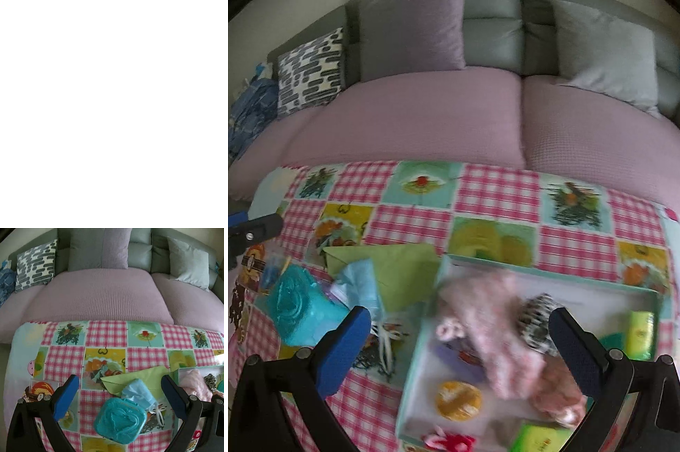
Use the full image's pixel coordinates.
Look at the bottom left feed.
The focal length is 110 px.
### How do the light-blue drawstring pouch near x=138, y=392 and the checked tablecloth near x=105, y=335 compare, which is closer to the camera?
light-blue drawstring pouch

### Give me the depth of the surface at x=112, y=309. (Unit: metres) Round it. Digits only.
0.39

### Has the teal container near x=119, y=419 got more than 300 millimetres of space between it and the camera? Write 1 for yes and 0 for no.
0

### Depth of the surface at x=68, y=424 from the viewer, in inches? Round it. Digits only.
8

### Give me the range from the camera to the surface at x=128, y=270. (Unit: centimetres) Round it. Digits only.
58

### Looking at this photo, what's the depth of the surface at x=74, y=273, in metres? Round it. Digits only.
0.56

